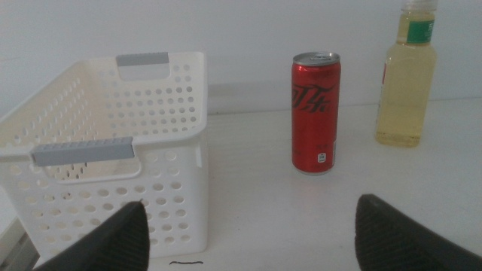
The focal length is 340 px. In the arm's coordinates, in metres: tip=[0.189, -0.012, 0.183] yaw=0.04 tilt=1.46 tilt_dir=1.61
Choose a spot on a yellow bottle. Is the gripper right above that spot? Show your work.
Yellow bottle: at (407, 75)
Where the gripper would land: below the picture
Gap right in the picture ≈ 0.213 m
Gap up in the picture ≈ 0.335 m
Picture right, in the arm's axes = (cos(yaw), sin(yaw)) = (cos(0.04), sin(0.04)) = (0.999, 0.040)
Picture up, in the arm's axes = (-sin(yaw), cos(yaw)) = (-0.040, 0.999)
Move = gap right × picture right + gap up × picture up = 0.213 × (0.999, 0.040) + 0.335 × (-0.040, 0.999) = (0.199, 0.343) m
New position = tip + move = (0.189, -0.012) + (0.199, 0.343) = (0.388, 0.331) m
Length of the move = √(0.199² + 0.343²) = 0.397 m
Lined up (within 0.02 m)? 0.397 ≥ 0.02, so no
